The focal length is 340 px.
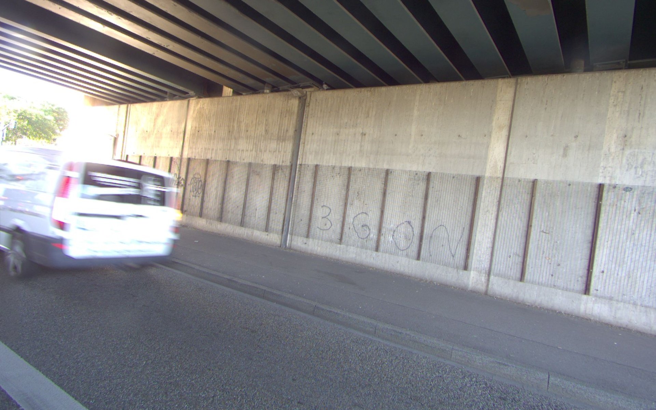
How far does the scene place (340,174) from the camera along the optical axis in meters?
9.09

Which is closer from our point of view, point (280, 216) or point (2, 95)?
point (280, 216)

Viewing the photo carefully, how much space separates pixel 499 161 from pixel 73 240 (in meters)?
7.57

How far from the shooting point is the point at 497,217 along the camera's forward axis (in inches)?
281

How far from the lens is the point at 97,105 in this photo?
58.2 feet

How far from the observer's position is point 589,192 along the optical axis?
20.8ft

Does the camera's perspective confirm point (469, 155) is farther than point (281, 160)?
No

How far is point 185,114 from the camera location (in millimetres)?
12761

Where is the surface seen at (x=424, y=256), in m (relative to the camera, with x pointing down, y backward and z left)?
(0.94, -7.83, -2.20)

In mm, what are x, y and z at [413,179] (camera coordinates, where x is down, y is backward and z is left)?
(-790, -8064, -2007)

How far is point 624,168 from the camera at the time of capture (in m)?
6.09

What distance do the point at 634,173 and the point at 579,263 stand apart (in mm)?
1788

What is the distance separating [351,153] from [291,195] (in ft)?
7.04

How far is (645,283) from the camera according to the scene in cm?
586

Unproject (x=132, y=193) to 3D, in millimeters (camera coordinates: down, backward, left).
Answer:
(-289, -4819, 2815)

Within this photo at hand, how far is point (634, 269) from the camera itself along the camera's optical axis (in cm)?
595

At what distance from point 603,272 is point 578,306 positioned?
0.74 metres

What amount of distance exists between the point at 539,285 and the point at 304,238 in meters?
5.73

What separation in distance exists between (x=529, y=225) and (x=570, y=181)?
3.51 feet

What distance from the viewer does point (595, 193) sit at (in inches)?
247

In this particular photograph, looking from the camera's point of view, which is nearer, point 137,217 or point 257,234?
point 137,217

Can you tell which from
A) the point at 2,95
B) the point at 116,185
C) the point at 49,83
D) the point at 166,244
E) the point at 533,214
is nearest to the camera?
the point at 116,185

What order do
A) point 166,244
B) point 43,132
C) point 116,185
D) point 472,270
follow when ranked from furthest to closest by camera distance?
point 43,132
point 472,270
point 166,244
point 116,185
